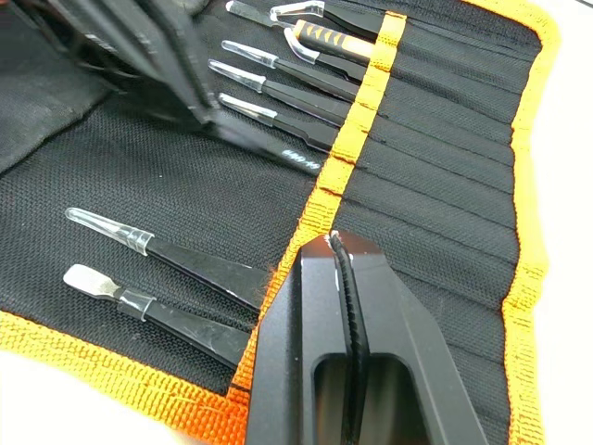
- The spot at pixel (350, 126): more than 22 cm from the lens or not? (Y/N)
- N
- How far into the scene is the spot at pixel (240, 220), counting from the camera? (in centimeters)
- roughly 11.5 cm
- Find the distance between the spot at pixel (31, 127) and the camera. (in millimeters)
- roughly 119 mm
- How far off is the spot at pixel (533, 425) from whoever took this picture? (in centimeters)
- roughly 9.1 cm
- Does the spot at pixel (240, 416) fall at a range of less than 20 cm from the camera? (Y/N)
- Y
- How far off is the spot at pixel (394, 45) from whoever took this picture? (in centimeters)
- roughly 17.0 cm
